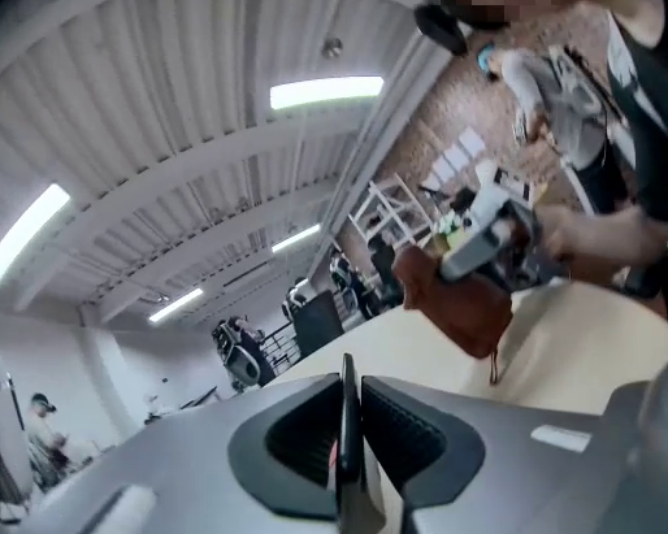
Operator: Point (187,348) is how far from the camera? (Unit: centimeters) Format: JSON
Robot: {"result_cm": 448.5}
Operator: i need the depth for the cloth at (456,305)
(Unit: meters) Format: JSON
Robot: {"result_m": 0.180}
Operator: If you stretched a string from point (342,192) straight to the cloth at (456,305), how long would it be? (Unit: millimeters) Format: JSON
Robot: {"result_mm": 4308}
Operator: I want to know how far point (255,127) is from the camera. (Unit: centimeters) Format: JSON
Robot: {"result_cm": 202.0}
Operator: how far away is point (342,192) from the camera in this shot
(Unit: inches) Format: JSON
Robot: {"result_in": 163.6}
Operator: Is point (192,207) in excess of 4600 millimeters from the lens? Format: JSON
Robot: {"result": false}
